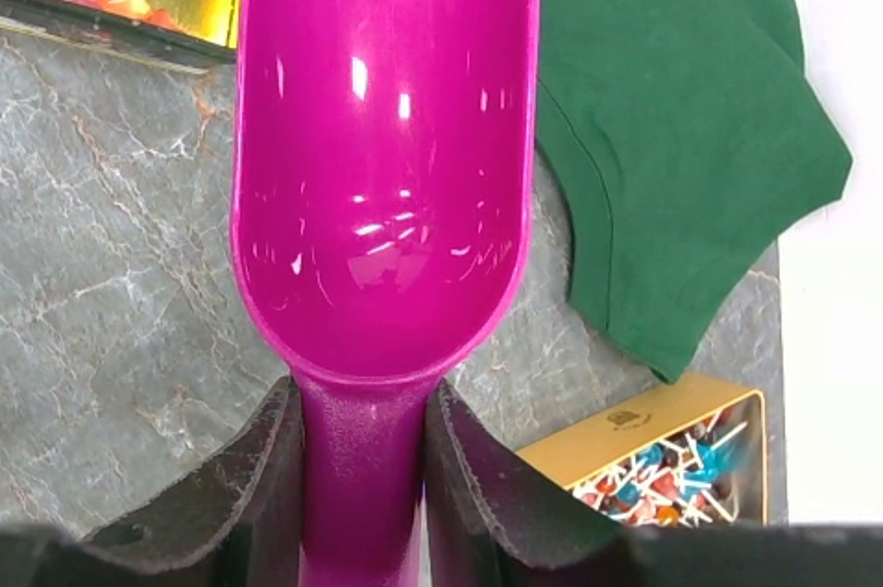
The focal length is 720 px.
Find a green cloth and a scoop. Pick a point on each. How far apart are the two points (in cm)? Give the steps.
Green cloth: pixel (688, 141), depth ≈ 43.7 cm
Scoop: pixel (388, 11), depth ≈ 14.5 cm
Gap in the image plane ≈ 19.1 cm
Depth gap = 43.7 - 14.5 = 29.2 cm
Distance = √(gap in the image plane² + depth gap²) = √(19.1² + 29.2²) = 34.9 cm
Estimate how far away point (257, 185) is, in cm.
14.4
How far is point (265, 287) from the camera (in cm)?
14.2
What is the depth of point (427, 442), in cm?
11.9
